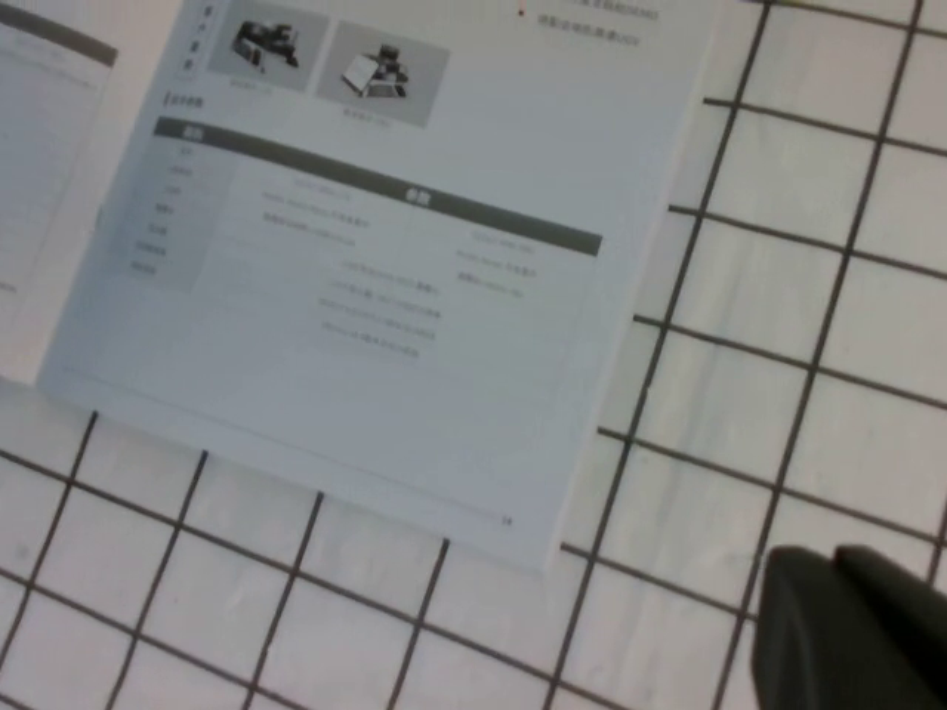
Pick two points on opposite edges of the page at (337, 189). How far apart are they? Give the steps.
True size ~ 20.5 cm
Edges: (139, 123), (634, 288)
Size in the image = sqrt((634 - 139)**2 + (288 - 123)**2) = 522 px
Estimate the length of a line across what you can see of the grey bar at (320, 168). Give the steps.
True size ~ 18.0 cm
Edges: (156, 122), (600, 246)
Size in the image = sqrt((600 - 156)**2 + (246 - 122)**2) = 461 px
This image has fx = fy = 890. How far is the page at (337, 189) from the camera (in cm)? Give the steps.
Distance = focal length * true size / size in the image = 890 * 20.5 / 522 = 35.0 cm
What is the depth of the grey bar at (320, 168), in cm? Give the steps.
Distance = focal length * true size / size in the image = 890 * 18.0 / 461 = 34.8 cm
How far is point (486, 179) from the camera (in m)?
0.328
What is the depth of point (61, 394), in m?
0.348
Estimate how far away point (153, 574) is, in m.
0.333
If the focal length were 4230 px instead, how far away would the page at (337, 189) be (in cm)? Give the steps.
Distance = focal length * true size / size in the image = 4230 * 20.5 / 522 = 166.1 cm
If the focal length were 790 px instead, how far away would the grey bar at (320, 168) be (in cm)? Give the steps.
Distance = focal length * true size / size in the image = 790 * 18.0 / 461 = 30.8 cm
